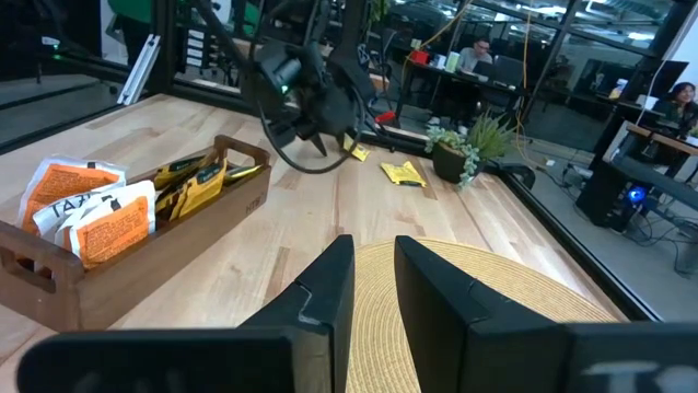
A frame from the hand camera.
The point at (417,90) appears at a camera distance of 3958 millimetres.
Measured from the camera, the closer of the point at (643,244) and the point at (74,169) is the point at (74,169).
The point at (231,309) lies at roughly 280 millimetres from the camera.
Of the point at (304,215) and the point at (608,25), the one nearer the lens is the point at (304,215).
